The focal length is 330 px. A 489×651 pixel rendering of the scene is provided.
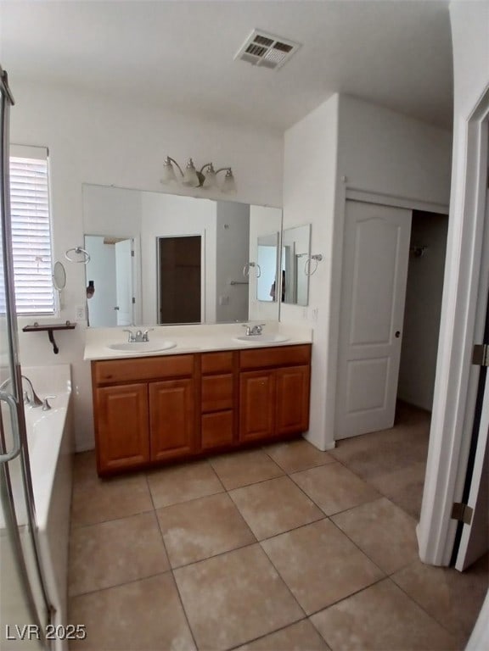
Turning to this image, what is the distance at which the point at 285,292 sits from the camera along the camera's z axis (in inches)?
123

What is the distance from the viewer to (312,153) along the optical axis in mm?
2668

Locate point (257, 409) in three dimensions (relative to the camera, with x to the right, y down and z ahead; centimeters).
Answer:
(10, 67, 265)

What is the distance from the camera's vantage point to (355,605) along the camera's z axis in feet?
4.66

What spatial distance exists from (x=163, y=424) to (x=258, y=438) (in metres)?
0.79

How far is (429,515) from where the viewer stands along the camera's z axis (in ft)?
5.28

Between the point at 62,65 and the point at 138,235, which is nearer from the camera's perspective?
the point at 62,65

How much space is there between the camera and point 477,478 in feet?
4.90

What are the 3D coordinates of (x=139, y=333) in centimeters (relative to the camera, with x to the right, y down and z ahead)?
(-83, 6, 264)

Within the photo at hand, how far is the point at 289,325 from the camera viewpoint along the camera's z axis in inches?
120

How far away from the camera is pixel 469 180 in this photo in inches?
54.9

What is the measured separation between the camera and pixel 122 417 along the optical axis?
2219 mm

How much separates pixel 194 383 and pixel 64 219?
1.53 metres

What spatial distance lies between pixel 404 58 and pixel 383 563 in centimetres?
280

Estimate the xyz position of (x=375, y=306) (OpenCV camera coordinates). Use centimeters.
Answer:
(111, -16, 282)

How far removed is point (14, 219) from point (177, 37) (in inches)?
63.7

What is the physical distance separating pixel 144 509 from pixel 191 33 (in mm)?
2711

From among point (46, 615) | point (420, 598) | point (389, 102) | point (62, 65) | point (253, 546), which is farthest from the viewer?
point (389, 102)

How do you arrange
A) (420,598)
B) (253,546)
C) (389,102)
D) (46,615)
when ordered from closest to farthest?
(46,615) < (420,598) < (253,546) < (389,102)

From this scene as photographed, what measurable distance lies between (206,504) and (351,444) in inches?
54.0

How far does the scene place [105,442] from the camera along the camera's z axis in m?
2.20

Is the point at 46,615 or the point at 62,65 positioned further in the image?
the point at 62,65
